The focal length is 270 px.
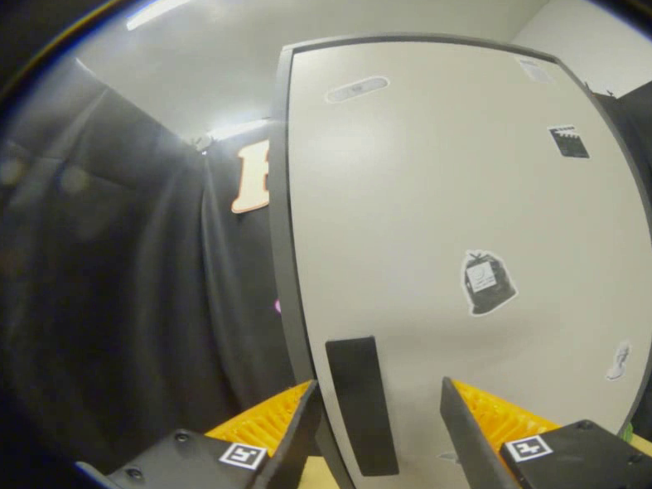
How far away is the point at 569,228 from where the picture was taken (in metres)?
0.145

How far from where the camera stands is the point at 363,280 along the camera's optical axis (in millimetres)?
175

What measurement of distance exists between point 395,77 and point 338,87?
5.4 cm

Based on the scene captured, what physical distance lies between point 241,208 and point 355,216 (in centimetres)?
71.0

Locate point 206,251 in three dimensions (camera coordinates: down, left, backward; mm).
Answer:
(16, 396, -838)

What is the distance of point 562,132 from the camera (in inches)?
6.18

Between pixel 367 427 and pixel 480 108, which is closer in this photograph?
pixel 367 427

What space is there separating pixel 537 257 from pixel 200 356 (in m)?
0.847

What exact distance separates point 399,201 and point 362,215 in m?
0.028

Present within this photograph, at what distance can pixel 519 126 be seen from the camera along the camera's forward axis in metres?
0.169

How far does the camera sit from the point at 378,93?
204 mm

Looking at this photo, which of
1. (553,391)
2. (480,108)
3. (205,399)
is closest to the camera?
(553,391)

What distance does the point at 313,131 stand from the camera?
0.686 feet

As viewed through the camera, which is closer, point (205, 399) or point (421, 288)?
point (421, 288)

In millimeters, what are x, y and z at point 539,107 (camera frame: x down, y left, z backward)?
(-163, -189, -167)

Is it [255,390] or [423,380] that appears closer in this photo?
[423,380]

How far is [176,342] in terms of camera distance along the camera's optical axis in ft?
2.082

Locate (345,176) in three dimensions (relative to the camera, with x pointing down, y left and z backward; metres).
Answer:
(-0.057, -0.012, -0.193)

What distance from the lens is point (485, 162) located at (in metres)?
0.171

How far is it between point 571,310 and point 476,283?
0.281 feet

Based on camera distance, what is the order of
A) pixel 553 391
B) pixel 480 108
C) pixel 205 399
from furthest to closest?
1. pixel 205 399
2. pixel 480 108
3. pixel 553 391

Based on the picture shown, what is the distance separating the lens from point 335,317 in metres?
0.173

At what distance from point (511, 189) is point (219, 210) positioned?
86.0 centimetres
